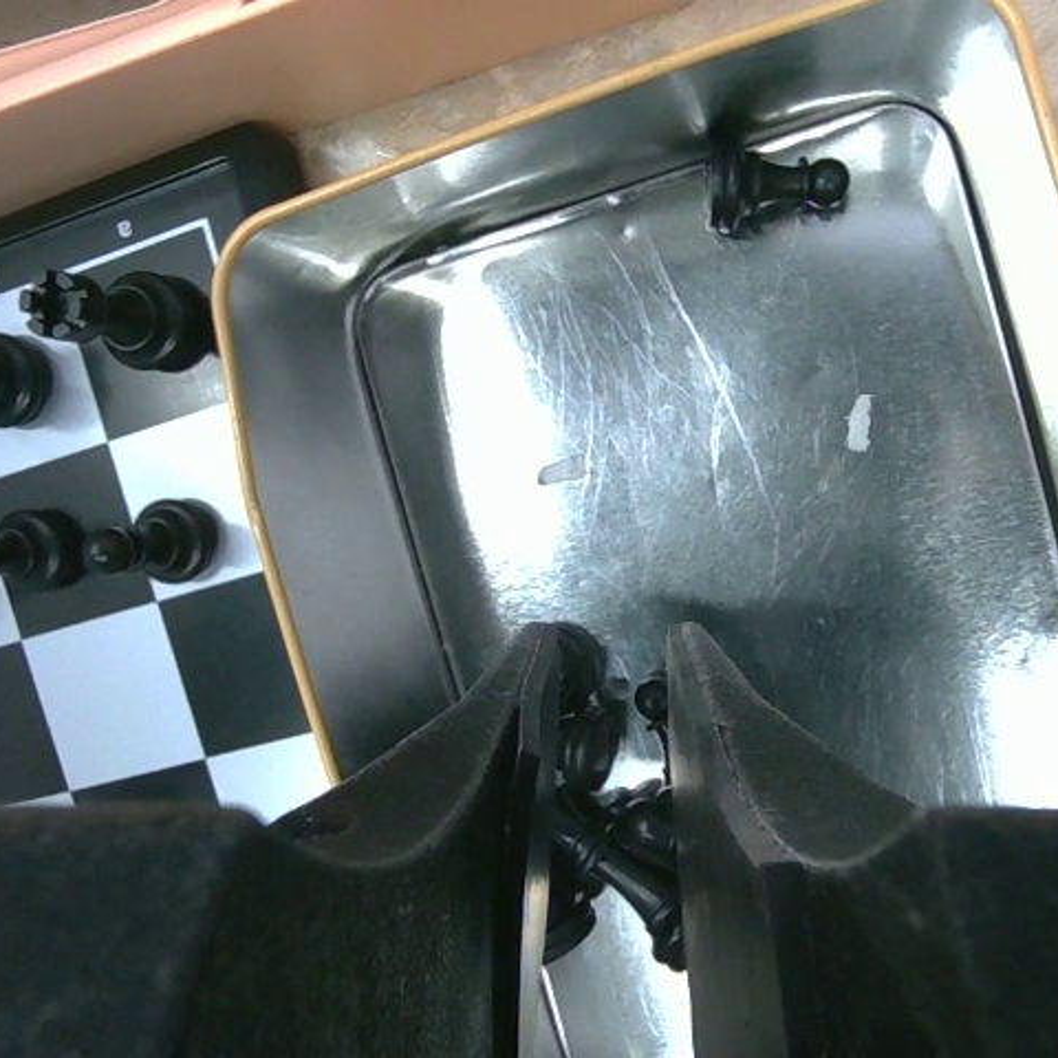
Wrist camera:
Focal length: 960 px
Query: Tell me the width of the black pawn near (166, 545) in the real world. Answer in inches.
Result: 0.5 in.
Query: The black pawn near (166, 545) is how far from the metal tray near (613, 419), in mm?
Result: 84 mm.
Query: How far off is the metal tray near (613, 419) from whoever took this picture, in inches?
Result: 6.9 in.
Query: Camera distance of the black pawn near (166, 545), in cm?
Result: 17.2 cm.
